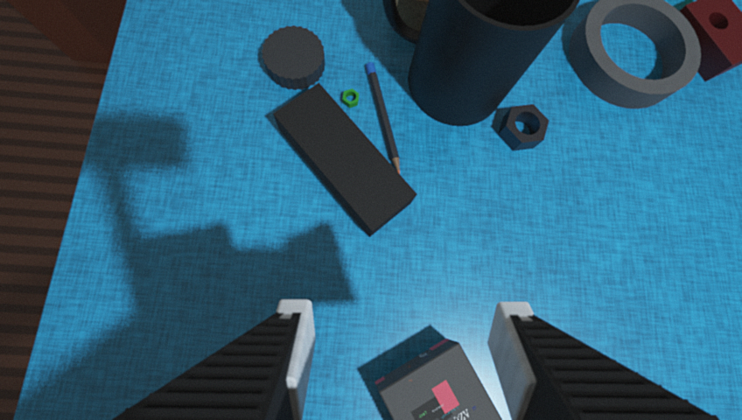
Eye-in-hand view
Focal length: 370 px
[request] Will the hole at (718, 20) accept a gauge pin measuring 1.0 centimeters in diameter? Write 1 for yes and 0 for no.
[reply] 1
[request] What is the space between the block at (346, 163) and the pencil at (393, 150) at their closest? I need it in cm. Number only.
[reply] 0.7
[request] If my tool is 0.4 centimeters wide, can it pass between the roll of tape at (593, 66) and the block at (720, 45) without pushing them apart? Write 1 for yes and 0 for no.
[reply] 1
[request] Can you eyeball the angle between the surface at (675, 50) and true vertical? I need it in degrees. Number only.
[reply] 0
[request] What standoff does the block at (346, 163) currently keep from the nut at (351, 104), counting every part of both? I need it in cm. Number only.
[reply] 1.3
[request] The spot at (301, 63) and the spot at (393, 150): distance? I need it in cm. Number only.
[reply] 10.1
